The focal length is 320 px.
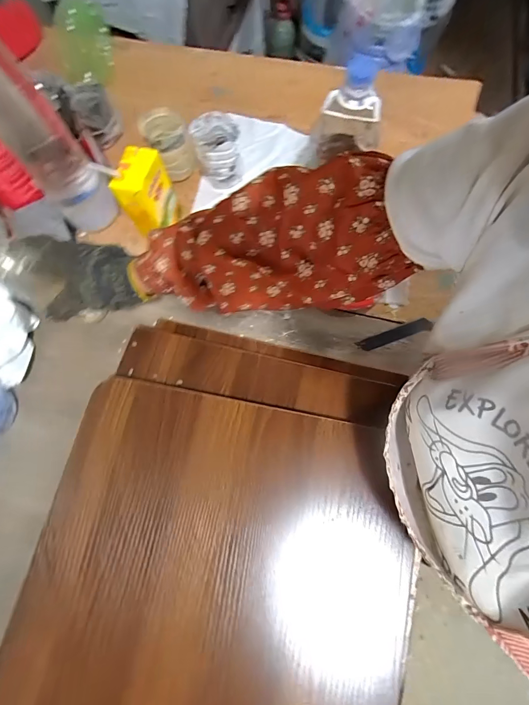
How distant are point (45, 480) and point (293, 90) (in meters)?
0.695

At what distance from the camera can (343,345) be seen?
0.420m

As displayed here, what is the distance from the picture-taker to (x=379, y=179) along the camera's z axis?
8.42 inches

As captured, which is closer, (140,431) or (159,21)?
(140,431)

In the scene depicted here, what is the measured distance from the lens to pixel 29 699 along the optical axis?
0.288 metres

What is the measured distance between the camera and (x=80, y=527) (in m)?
0.326

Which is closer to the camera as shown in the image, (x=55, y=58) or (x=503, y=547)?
(x=503, y=547)

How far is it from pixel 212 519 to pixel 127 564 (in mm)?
91

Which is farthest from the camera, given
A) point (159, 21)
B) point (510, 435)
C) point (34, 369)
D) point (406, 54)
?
point (406, 54)

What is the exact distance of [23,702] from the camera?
0.942ft

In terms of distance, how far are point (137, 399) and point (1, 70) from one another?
0.332 metres

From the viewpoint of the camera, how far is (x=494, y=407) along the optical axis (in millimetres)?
200

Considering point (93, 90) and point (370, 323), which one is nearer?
point (370, 323)

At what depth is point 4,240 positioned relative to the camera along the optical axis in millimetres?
459

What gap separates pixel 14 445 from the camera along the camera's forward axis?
0.395 m

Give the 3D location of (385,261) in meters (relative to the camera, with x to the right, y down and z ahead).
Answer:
(0.086, -0.065, 0.231)

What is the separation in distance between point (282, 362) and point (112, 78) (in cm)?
60.6

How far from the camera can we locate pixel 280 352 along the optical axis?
15.92 inches

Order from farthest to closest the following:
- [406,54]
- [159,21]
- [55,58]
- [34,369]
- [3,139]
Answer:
1. [406,54]
2. [159,21]
3. [55,58]
4. [34,369]
5. [3,139]

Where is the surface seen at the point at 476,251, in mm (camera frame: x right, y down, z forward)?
(122, -59, 187)

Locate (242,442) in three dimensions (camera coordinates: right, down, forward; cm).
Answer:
(-2.3, 9.6, 34.7)

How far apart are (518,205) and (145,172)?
14.92 inches
